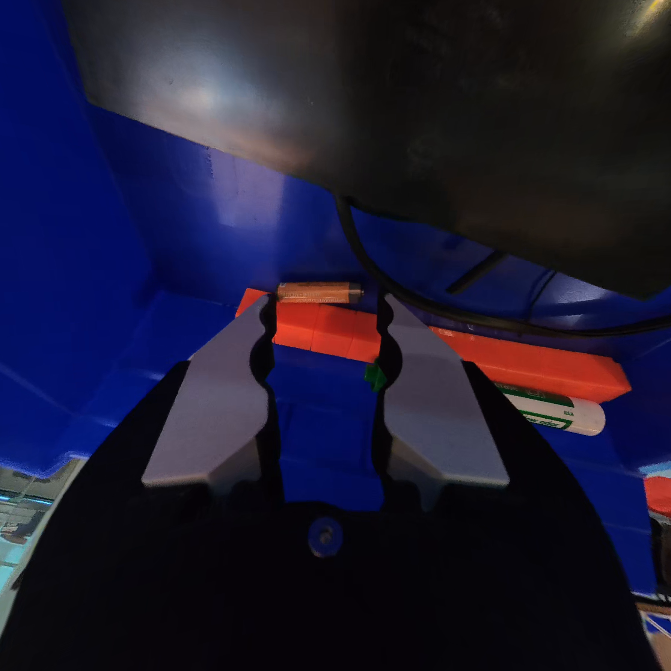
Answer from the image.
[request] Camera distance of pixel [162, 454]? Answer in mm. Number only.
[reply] 65
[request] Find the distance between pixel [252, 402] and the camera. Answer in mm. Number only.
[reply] 78
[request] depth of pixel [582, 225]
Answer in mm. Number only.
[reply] 89
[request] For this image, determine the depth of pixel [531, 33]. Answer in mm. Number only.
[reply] 62
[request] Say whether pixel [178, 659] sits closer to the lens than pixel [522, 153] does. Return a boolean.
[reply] True
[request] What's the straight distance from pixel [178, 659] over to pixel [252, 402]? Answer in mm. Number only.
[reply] 46
